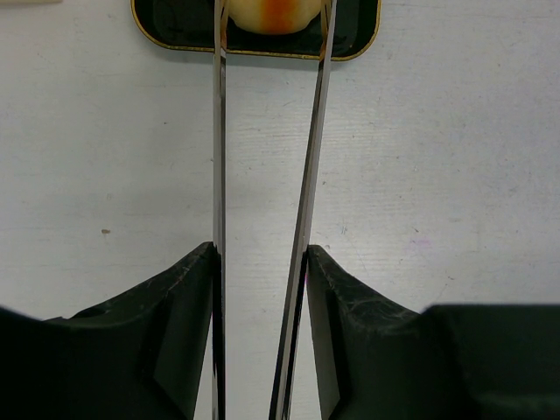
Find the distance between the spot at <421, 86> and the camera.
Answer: 28.9 cm.
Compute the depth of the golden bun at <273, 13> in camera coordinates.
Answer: 23.2 cm.
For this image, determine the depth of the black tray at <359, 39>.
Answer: 27.0 cm.
